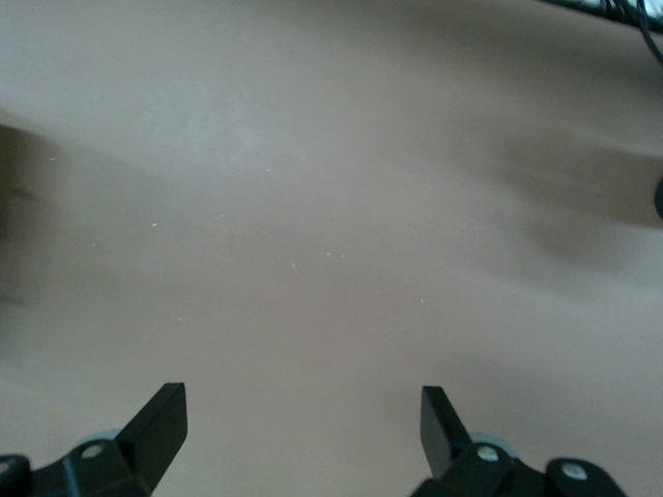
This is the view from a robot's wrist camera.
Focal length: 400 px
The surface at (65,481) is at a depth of 10 centimeters.
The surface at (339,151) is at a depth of 57 centimeters.
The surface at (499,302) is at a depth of 57 centimeters.
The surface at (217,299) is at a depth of 60 centimeters.
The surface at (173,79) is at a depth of 58 centimeters.
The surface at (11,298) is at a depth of 63 centimeters.
